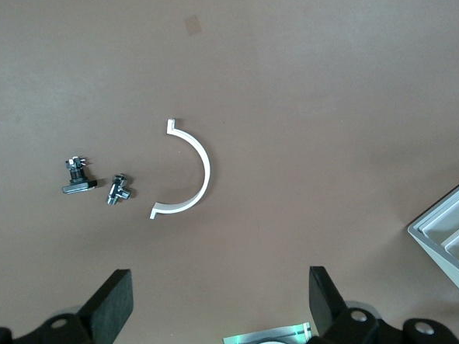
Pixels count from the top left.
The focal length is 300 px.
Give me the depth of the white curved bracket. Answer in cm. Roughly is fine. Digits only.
57

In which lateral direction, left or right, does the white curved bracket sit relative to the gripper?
left

